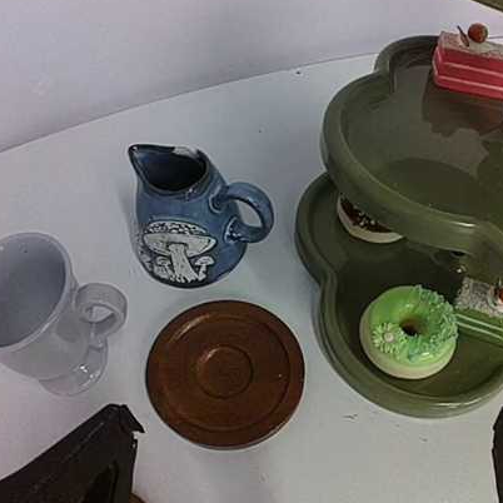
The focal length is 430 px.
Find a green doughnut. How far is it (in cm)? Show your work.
Position in the image: (408, 325)
Edge pixels: (360, 332), (457, 332)
Size in the image = 457 - 360 = 97 px
True size ≈ 6.6 cm
Distance from the camera = focal length · true size / size in the image = 430 · 6.6 / 97 = 29.3 cm
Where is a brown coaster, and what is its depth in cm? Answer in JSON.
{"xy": [224, 369], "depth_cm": 27.5}
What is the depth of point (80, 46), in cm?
41.9
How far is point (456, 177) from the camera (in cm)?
22.4
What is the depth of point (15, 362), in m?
0.194
